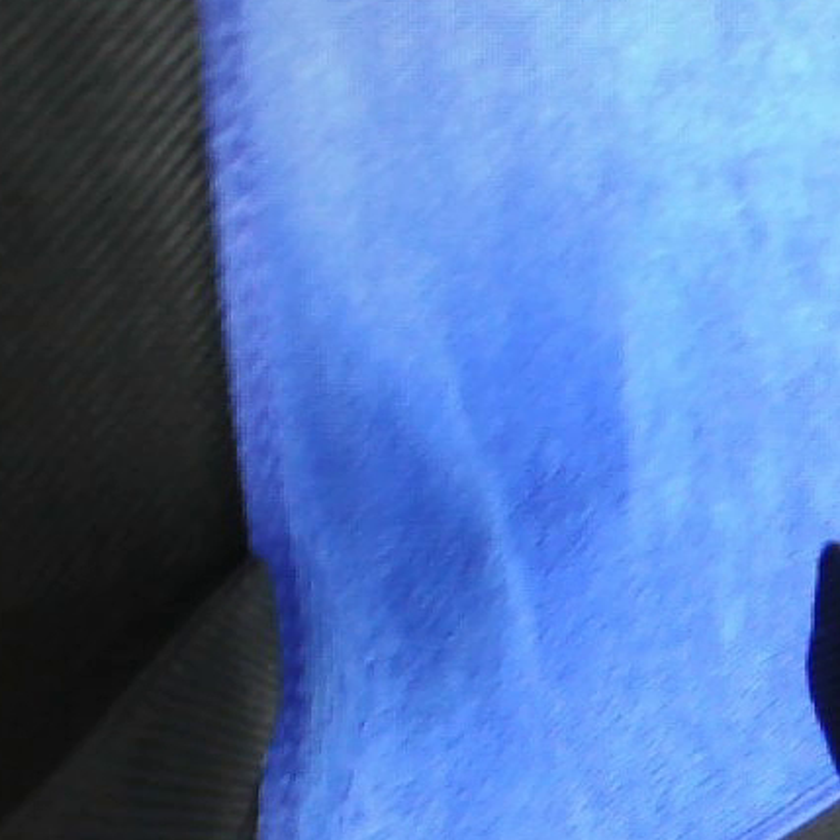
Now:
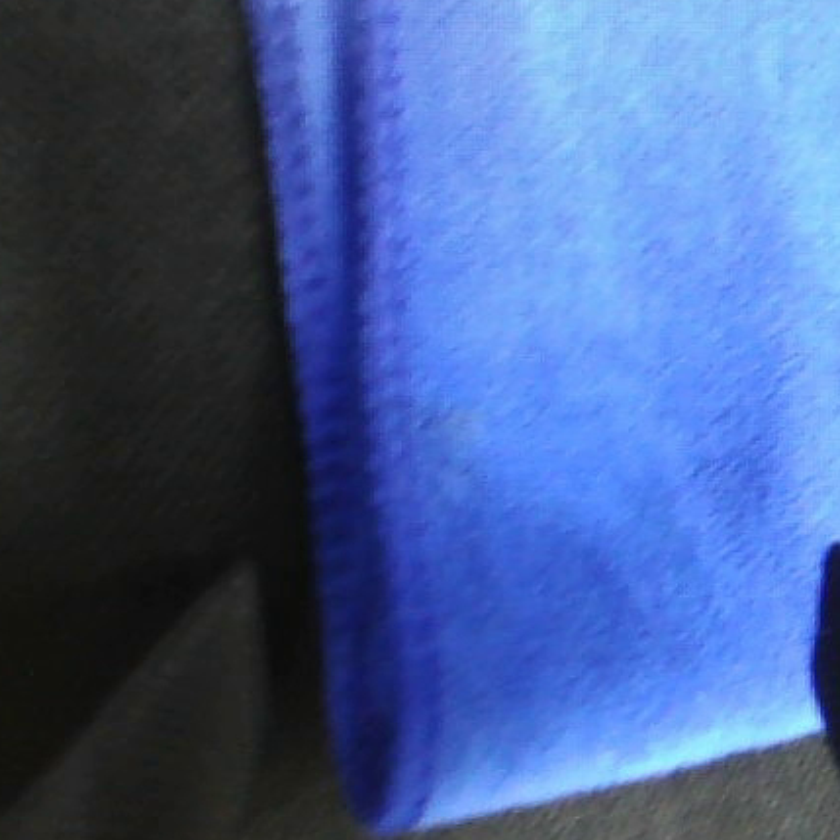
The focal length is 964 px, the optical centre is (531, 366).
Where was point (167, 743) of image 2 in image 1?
on the gripper
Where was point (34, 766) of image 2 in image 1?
on the gripper
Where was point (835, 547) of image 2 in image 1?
on the gripper
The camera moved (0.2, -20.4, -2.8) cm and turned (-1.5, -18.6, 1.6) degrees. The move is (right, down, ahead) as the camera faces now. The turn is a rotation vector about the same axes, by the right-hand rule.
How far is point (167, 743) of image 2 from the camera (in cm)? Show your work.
Same point in image 1: it moves with the camera, so can't triangulate
Depth by eye ≈ 9.2 cm
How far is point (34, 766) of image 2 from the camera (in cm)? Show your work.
Same point in image 1: it moves with the camera, so can't triangulate
Depth by eye ≈ 7.4 cm
